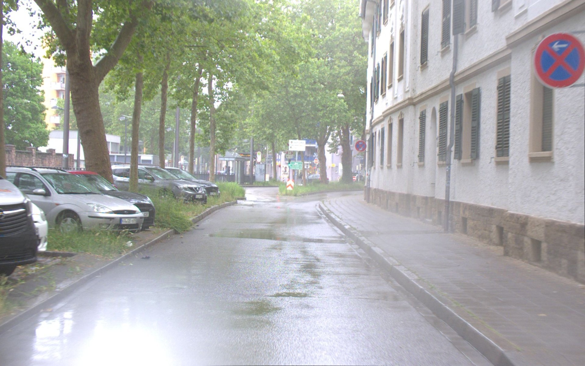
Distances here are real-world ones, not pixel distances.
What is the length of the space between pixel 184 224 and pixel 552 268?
13167 millimetres

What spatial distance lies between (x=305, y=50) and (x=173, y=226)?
27382mm

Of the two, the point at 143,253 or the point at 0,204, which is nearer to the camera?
the point at 0,204

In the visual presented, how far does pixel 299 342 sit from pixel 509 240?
40.2 ft

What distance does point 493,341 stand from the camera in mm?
8995

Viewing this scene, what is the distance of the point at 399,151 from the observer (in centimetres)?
3927

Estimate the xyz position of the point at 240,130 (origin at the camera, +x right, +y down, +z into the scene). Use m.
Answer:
(-3.13, -3.05, 65.03)

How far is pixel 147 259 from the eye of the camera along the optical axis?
16923 millimetres

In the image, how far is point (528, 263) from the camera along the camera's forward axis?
1651 cm

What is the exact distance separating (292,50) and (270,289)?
4042 centimetres

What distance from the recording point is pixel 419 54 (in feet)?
110

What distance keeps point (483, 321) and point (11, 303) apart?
457cm

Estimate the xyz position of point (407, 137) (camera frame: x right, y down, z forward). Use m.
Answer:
(4.07, -1.46, 36.36)

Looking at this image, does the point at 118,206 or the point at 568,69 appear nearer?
the point at 568,69

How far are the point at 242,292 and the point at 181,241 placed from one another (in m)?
9.91

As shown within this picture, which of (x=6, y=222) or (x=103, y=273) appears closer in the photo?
(x=6, y=222)

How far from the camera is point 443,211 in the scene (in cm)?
2812

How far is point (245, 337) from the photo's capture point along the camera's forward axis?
9222 millimetres

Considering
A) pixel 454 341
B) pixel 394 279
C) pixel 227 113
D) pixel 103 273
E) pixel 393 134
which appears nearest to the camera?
pixel 454 341

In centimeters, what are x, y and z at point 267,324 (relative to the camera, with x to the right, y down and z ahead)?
(-22, 136, 985)

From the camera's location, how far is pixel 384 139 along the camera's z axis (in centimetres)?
4774

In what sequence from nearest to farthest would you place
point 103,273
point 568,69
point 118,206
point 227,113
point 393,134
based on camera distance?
point 568,69, point 103,273, point 118,206, point 393,134, point 227,113

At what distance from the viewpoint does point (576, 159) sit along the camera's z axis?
14529 millimetres
